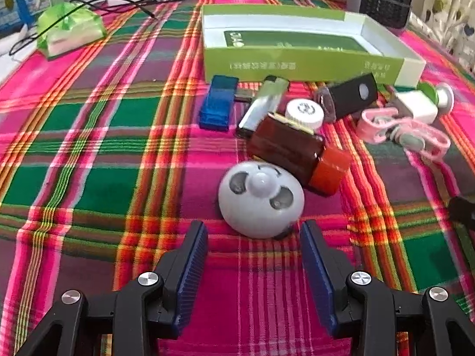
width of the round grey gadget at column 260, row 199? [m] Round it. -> 0.04
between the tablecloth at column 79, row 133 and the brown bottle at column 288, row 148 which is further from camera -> tablecloth
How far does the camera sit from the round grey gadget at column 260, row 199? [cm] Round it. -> 13
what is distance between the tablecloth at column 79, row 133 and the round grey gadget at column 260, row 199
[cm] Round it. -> 15
